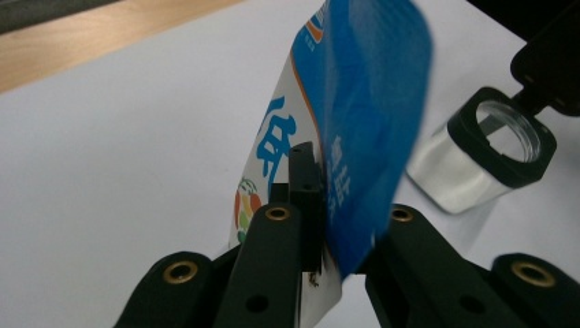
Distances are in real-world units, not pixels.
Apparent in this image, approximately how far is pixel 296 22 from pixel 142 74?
0.632 feet

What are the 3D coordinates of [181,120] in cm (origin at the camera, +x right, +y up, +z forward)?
(-9.5, 3.8, 25.7)

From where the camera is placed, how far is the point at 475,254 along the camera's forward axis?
0.262m

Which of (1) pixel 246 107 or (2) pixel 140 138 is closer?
(2) pixel 140 138

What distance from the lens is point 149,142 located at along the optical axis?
240 millimetres

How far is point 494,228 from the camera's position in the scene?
282 millimetres

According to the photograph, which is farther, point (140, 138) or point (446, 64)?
point (446, 64)

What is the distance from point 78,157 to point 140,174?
0.151 feet

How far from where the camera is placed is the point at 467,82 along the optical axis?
38.9cm

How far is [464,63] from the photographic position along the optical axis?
40.9 cm

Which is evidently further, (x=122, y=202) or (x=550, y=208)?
(x=550, y=208)

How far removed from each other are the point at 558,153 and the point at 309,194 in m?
0.428

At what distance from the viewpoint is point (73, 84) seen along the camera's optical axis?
0.250 metres

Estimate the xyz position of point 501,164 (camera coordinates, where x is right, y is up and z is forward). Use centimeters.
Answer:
(15.1, 0.0, 21.0)

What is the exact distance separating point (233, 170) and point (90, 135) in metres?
0.114

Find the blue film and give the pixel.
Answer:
[370, 137]

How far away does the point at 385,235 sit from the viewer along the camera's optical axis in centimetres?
6.8

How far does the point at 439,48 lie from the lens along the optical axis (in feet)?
1.354
